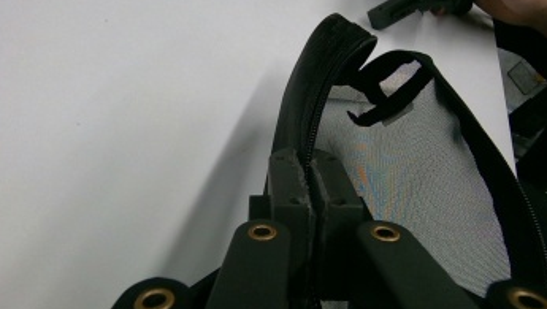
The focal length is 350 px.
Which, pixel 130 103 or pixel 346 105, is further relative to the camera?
pixel 346 105

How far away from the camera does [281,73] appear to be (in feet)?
0.870

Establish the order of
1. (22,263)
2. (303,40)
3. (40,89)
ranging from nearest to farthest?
(22,263) → (40,89) → (303,40)

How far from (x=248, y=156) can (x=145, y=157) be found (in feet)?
0.201

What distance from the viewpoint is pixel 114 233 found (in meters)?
0.173

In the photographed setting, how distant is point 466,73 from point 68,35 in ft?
1.121

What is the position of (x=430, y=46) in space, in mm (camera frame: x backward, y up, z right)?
(-340, 107, 156)

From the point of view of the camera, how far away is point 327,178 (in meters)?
0.094

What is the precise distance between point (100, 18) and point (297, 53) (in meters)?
0.151

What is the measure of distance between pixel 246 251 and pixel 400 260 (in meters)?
0.029

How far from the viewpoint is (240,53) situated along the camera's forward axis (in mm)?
266

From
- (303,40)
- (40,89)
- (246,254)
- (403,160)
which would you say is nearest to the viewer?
(246,254)

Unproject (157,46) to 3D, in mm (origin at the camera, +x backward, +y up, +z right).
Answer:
(-249, 79, -84)

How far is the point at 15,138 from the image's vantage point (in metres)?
0.186

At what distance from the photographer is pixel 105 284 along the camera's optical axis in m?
0.160

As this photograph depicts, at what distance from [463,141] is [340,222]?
0.232 metres

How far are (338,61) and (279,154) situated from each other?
2.69 inches

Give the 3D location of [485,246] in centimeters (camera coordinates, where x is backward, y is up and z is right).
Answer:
(-21.9, -5.9, 13.6)

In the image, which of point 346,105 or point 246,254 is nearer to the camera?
point 246,254

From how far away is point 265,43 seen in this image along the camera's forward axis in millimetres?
280

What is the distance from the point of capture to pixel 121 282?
0.530ft

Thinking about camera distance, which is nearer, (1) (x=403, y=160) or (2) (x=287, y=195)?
(2) (x=287, y=195)

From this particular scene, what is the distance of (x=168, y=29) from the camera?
26.1 cm
